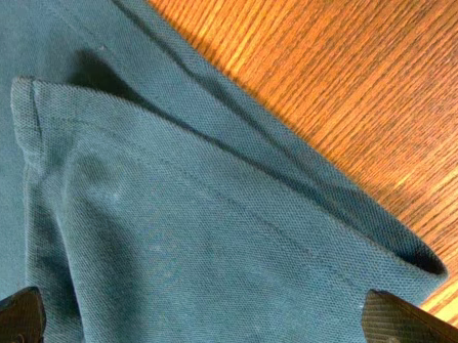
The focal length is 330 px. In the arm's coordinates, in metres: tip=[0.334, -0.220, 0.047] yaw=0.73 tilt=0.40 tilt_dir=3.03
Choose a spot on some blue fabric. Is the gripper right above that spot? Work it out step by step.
Blue fabric: at (206, 254)
Spot straight below the gripper: (245, 245)
Error right in the image ≈ -0.019 m
Error up in the image ≈ -0.006 m
Image right, in the arm's axes = (cos(yaw), sin(yaw)) = (cos(0.73), sin(0.73)) = (0.745, 0.667)
Image up, in the arm's axes = (-sin(yaw), cos(yaw)) = (-0.667, 0.745)
Move = error right × image right + error up × image up = -0.019 × (0.745, 0.667) + (-0.006) × (-0.667, 0.745) = (-0.010, -0.017) m
New position = tip + move = (0.334, -0.220) + (-0.010, -0.017) = (0.324, -0.237) m
Distance to move = √((-0.010)² + (-0.017)²) = 0.01972 m
Lined up (within 0.02 m)? 0.01972 < 0.02, so yes
